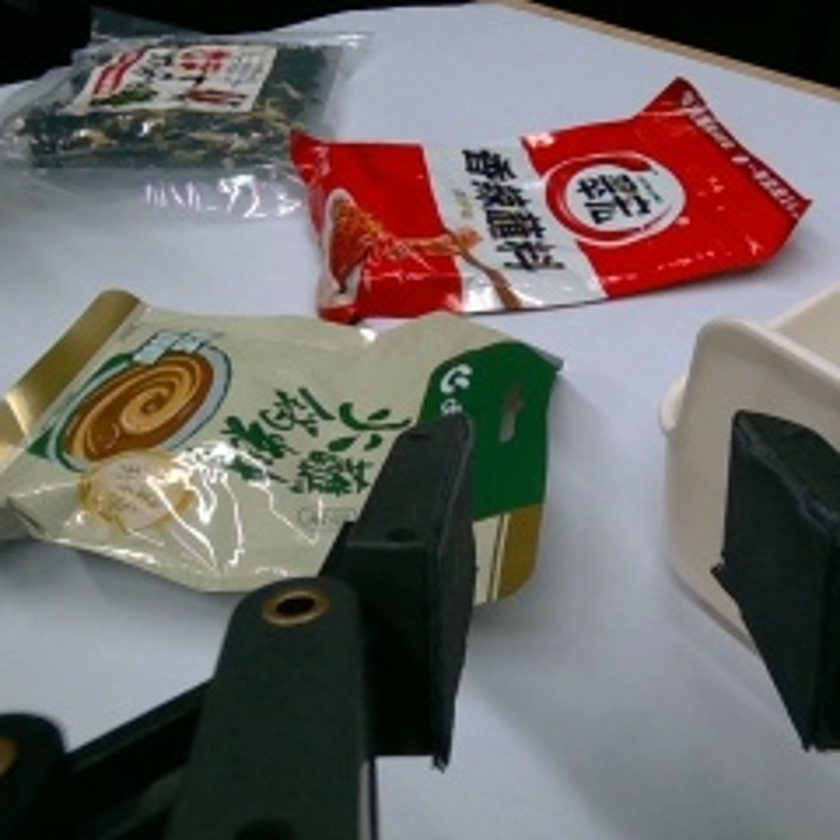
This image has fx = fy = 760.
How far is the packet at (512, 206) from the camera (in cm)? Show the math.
Physical span ~ 20.8 cm
Edge pixels: (316, 234), (770, 171)
Span in the image = sqrt((770 - 316)**2 + (234 - 171)**2) = 458 px
Depth = focal length * physical span / span in the image = 760 * 20.8 / 458 = 34.5 cm
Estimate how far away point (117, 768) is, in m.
0.061
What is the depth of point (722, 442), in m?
0.153
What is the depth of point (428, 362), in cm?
26.3
